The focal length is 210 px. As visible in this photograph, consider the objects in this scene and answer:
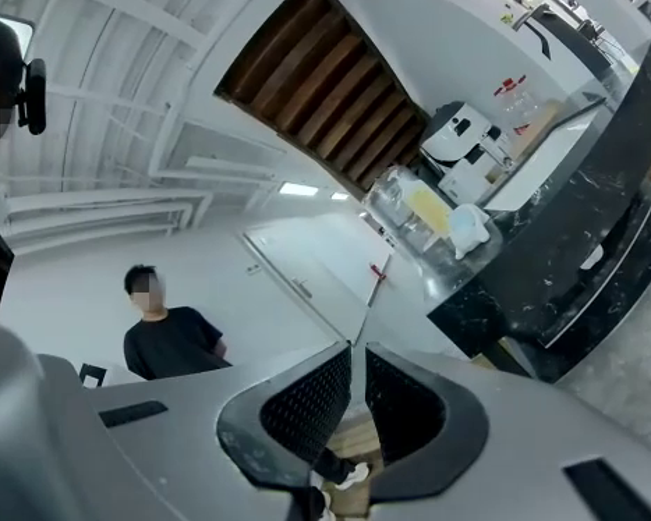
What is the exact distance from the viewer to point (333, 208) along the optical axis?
16.747 feet

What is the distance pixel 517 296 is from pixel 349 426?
1629 millimetres

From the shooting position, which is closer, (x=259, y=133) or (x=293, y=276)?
(x=259, y=133)

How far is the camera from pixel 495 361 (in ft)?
1.111

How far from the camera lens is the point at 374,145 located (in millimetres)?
2262

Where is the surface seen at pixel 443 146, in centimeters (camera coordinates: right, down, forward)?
(90.8, -88.4, 133.5)

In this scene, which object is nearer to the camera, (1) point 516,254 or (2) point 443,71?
(1) point 516,254

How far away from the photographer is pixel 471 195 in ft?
3.615

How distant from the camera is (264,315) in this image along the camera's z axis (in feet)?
6.611

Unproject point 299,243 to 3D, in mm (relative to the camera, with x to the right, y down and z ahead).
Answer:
(-417, -268, 3313)

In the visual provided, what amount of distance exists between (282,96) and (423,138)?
1299mm

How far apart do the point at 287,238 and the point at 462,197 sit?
8.216ft

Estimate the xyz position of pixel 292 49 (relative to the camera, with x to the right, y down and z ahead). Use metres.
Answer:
(-0.355, -1.746, 1.289)

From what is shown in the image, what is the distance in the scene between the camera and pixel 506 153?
511 millimetres

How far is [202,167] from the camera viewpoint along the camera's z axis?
1736mm

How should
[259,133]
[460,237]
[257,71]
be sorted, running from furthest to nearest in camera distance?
[259,133] → [257,71] → [460,237]

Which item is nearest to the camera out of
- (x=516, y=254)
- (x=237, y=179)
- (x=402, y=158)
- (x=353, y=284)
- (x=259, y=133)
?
(x=516, y=254)

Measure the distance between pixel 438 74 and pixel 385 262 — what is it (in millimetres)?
4406

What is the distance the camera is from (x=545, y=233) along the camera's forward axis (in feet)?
0.776

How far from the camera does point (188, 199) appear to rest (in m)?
1.871

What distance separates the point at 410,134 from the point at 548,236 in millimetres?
2619

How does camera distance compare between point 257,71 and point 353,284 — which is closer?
point 257,71

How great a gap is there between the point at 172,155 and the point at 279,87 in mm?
1049
